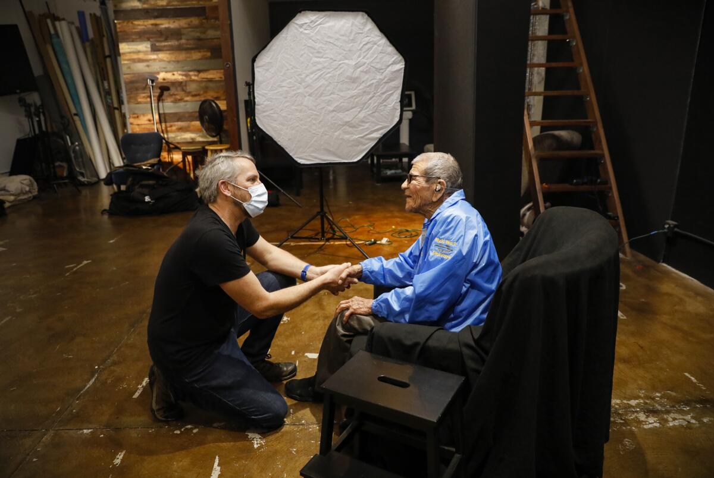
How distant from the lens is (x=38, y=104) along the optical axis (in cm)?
788

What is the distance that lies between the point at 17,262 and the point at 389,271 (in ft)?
12.1

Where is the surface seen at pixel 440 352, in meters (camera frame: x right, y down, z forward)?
(0.27, 0.37, 1.64)

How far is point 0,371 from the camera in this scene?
2.68 metres

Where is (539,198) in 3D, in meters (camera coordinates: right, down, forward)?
(1.56, -0.35, 4.33)

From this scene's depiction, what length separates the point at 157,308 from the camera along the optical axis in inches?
81.7

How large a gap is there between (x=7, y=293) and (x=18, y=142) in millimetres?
4745

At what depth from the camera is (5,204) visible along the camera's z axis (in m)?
6.41

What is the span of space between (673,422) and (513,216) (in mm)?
1790

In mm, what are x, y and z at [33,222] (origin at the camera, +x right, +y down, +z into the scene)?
(-3644, -184, 5727)

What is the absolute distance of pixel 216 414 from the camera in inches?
88.7

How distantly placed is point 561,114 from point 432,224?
387cm

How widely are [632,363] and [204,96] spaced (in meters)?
7.30

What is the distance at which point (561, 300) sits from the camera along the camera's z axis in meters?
1.38

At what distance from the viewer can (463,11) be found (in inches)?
135

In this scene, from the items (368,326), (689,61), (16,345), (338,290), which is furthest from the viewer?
(689,61)

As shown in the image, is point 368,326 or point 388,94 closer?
point 368,326

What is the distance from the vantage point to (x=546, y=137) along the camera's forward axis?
476 centimetres

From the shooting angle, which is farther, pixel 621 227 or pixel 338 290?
pixel 621 227

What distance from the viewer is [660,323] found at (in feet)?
9.80

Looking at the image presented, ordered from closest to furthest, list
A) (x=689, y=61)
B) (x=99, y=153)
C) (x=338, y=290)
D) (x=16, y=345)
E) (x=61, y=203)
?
1. (x=338, y=290)
2. (x=16, y=345)
3. (x=689, y=61)
4. (x=61, y=203)
5. (x=99, y=153)

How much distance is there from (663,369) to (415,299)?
1518 mm

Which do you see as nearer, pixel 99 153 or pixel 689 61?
pixel 689 61
